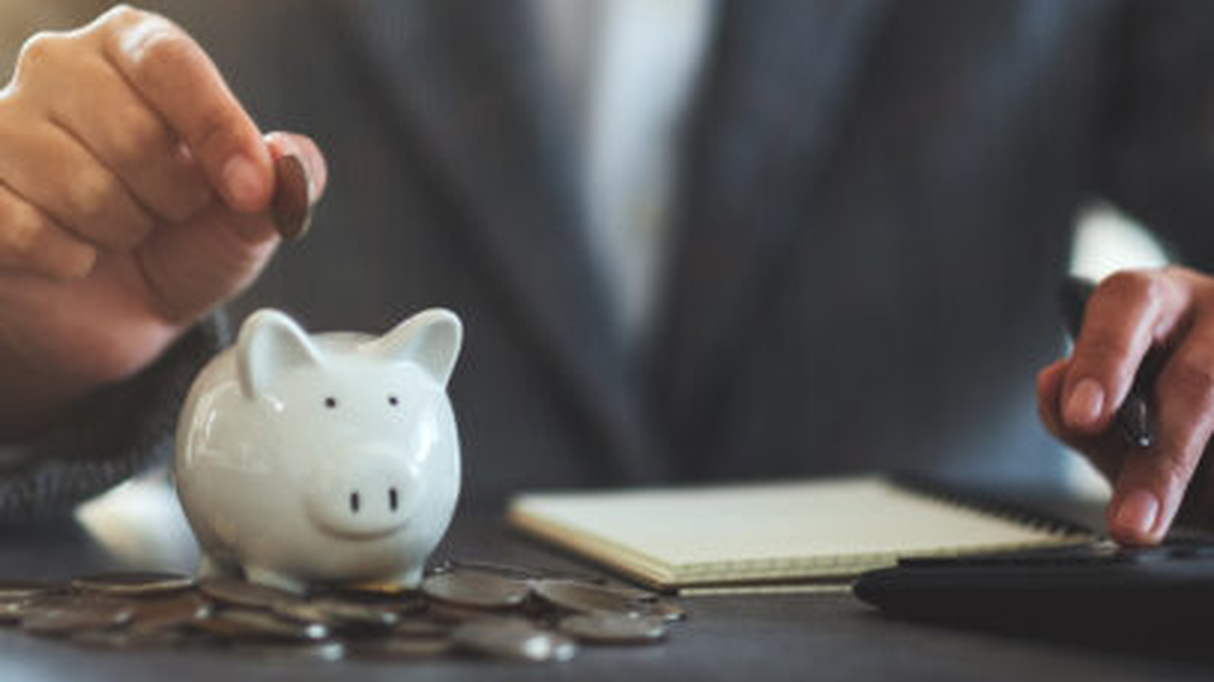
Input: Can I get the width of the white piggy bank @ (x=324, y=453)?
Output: around 8.6 cm
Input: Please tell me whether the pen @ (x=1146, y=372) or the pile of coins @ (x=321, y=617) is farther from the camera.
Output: the pen
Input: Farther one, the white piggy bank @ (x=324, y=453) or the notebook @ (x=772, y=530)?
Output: the notebook
